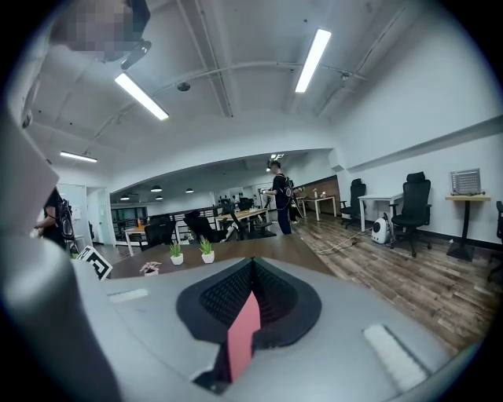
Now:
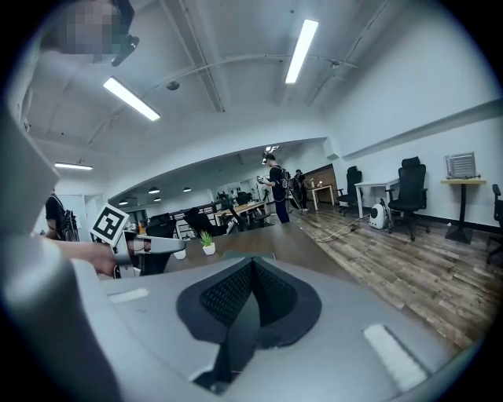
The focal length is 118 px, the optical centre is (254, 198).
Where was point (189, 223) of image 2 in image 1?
[189, 225]
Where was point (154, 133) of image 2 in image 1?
[161, 132]
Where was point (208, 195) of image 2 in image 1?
[210, 198]
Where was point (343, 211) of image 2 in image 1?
[345, 223]
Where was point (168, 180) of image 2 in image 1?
[172, 179]
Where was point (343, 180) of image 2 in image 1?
[346, 192]
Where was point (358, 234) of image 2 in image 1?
[360, 248]
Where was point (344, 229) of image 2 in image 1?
[345, 242]
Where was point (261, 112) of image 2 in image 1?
[269, 120]
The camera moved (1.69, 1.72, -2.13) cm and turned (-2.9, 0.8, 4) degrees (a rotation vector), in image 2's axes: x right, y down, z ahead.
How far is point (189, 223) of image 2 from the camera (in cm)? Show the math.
Match in image 1: (189, 225)
Lens distortion: too large to triangulate
Depth ~ 186.3 cm
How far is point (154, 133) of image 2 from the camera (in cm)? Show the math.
Match in image 1: (161, 132)
Lens distortion: too large to triangulate
Depth ~ 255.2 cm
